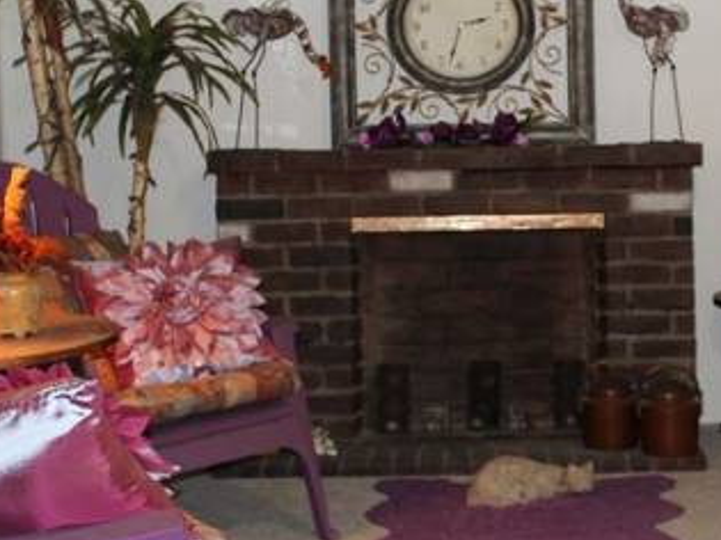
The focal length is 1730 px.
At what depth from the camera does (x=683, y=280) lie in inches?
220

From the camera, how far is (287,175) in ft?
18.5

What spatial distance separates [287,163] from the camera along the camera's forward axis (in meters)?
5.61

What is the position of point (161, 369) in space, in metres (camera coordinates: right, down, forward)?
(-0.50, 0.25, 4.47)

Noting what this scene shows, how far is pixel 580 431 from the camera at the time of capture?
18.0ft

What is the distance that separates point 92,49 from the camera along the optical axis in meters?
5.59

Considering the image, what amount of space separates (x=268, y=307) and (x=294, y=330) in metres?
0.84

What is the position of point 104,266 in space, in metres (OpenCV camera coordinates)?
(-0.66, -0.01, 4.62)

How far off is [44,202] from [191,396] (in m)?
1.02

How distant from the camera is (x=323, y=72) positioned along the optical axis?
5732 mm

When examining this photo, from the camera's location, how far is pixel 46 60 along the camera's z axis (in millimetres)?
5347

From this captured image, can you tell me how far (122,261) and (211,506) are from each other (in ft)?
2.77

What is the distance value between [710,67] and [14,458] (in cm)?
349

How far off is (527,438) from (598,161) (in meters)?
0.92

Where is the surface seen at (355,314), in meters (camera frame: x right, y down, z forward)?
(-0.01, 0.15, 5.66)

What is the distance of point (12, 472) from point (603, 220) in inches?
121

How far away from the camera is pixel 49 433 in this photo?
9.30 ft

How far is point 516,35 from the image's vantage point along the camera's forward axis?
18.7 feet
